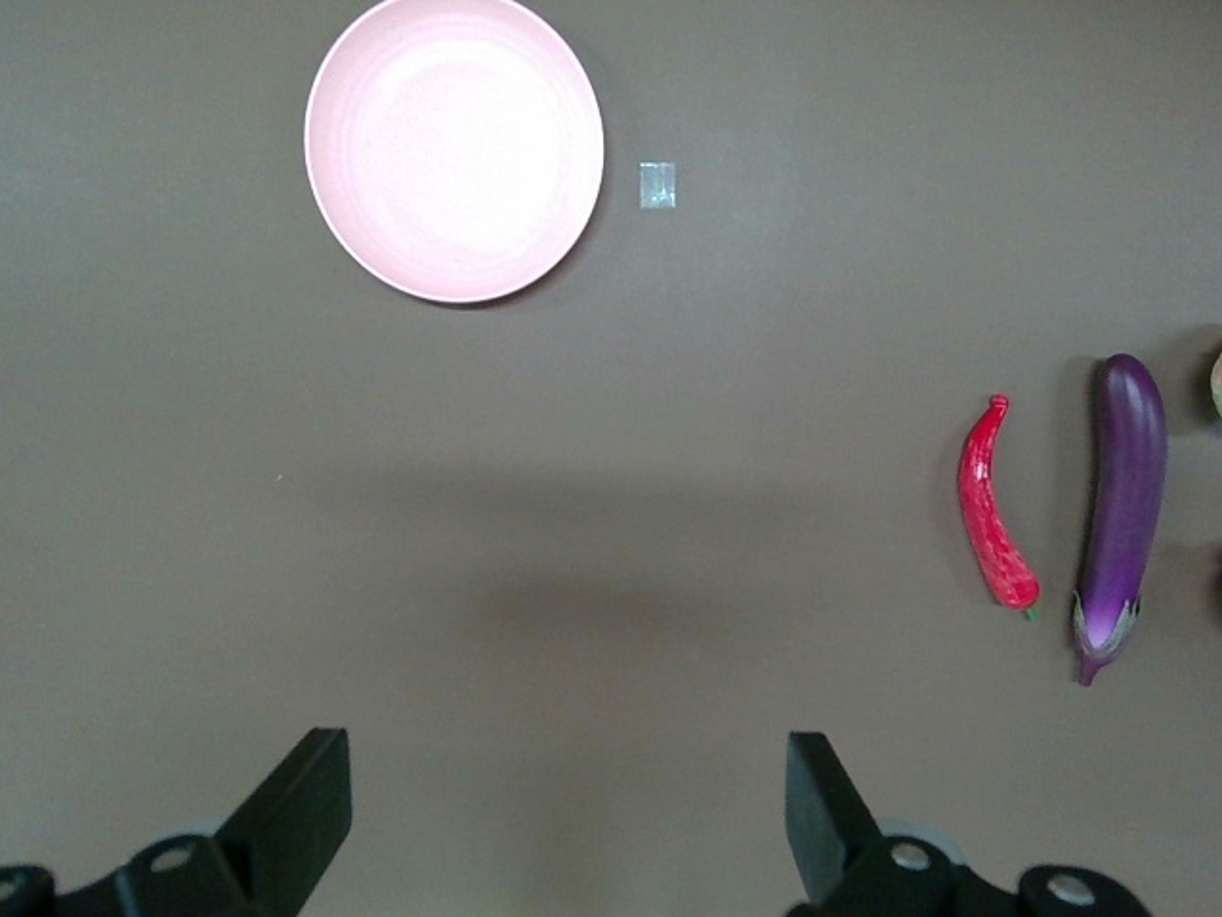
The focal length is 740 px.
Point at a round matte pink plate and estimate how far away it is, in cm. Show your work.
Position in the image: (455, 125)
Edge pixels: (306, 151), (602, 151)
Size in pixels = 602 - 306 = 296 px
Real size ~ 19.4 cm
Depth = focal length * real size / size in pixels = 740 * 19.4 / 296 = 48.5 cm
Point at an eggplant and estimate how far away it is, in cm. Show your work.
Position in the image: (1131, 419)
Edge pixels: (1108, 664), (1137, 359)
Size in pixels = sqrt((1137 - 1108)**2 + (664 - 359)**2) = 306 px
Real size ~ 22.5 cm
Depth = focal length * real size / size in pixels = 740 * 22.5 / 306 = 54.4 cm
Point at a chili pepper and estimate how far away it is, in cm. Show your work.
Position in the image: (1012, 581)
Edge pixels: (979, 420), (1010, 607)
Size in pixels = sqrt((1010 - 979)**2 + (607 - 420)**2) = 190 px
Real size ~ 14.2 cm
Depth = focal length * real size / size in pixels = 740 * 14.2 / 190 = 55.3 cm
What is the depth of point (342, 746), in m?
0.15
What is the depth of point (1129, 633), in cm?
54.5
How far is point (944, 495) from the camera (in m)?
0.55
